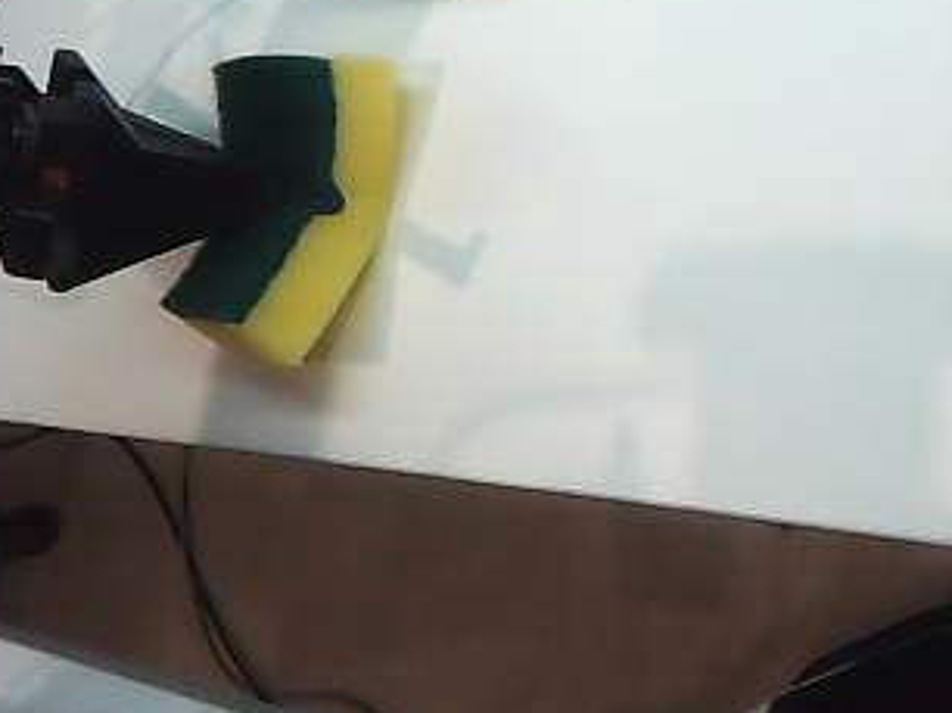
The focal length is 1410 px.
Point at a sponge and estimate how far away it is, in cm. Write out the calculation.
Pixel: (318, 122)
Edge pixels: (256, 354), (320, 59)
Apparent span = sqrt((320 - 256)^2 + (354 - 59)^2) = 302 px
Actual span: about 9.9 cm
Depth = focal length * actual span / apparent span = 1410 * 9.9 / 302 = 46.2 cm
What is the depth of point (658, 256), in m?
0.39
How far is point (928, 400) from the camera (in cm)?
33.6
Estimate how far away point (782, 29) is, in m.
0.38
